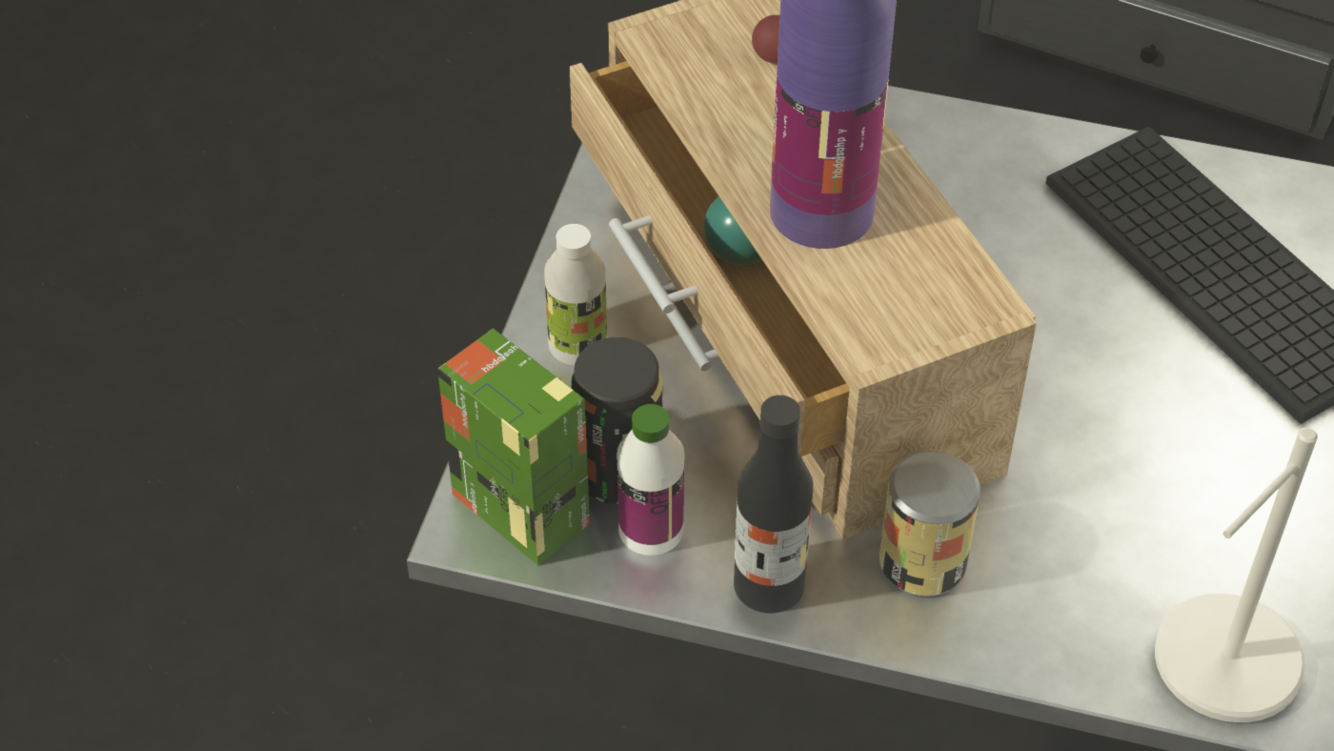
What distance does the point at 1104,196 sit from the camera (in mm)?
2161

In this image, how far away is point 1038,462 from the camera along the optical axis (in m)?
1.971

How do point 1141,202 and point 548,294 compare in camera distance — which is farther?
point 1141,202

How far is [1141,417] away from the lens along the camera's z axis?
200.3 cm

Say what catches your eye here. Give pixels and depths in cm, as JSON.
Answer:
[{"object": "can", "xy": [928, 522], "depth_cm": 179.7}]

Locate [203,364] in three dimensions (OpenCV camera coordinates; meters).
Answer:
(-0.676, -0.016, 3.276)

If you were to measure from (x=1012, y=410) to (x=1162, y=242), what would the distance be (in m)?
0.330

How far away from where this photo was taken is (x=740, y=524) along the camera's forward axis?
1801mm

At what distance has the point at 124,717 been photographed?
2893 mm

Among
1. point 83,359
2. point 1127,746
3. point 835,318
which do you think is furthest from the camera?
point 83,359

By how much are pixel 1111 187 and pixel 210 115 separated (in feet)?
6.145

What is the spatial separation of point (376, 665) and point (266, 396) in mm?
497

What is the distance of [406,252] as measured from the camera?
11.225 ft

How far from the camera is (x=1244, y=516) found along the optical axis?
1.595 m

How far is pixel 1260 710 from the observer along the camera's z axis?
179.3cm

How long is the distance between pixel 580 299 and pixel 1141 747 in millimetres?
1248

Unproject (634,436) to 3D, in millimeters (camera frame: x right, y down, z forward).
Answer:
(-27, 49, 1819)

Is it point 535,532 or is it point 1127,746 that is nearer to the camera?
point 535,532
